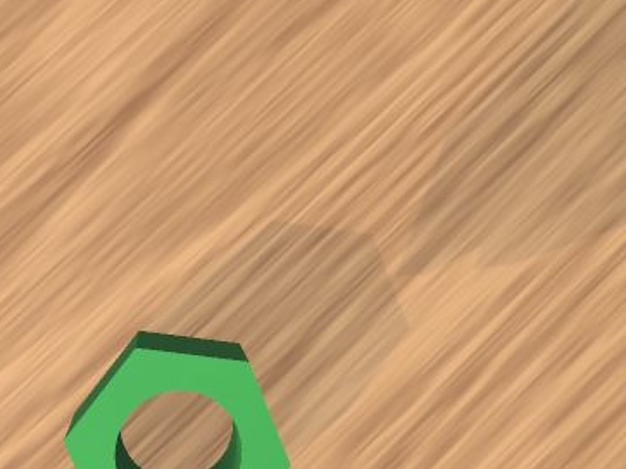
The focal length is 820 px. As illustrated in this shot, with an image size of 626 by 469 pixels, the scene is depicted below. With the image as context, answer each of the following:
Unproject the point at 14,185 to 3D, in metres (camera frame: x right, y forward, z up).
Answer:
(-0.053, 0.142, 0.009)

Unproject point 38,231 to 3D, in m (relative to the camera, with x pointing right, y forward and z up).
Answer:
(-0.049, 0.143, 0.000)

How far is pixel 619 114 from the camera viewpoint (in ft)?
0.531

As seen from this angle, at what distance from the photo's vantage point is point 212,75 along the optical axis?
5.80 inches

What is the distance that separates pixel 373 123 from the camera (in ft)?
0.503

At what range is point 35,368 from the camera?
0.144 metres

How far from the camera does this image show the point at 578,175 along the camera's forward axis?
16.1 cm

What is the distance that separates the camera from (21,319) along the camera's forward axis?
0.471 feet

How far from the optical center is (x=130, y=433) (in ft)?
0.486

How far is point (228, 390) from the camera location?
0.439 feet

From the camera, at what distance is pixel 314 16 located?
15.0 cm
